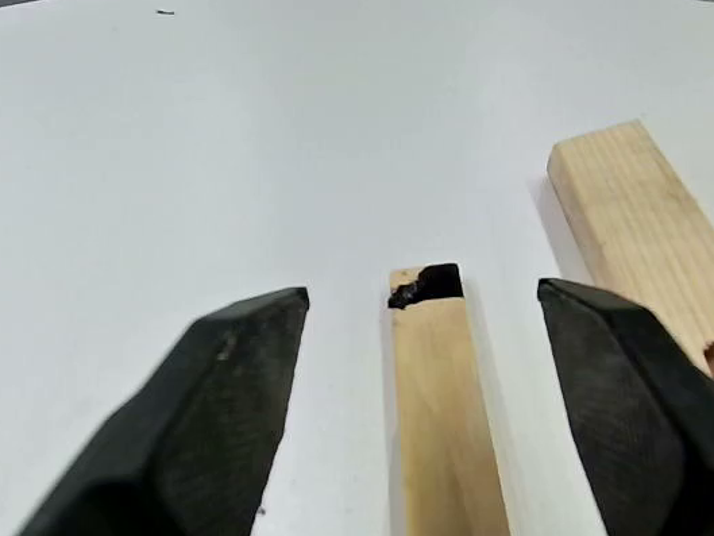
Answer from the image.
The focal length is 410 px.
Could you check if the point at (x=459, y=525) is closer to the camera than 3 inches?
nope
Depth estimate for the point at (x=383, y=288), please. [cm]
17.3
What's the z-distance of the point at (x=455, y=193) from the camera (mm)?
198
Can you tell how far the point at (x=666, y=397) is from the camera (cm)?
5.1
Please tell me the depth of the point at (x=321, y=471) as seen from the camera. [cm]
13.5
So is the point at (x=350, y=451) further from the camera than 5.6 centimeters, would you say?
yep
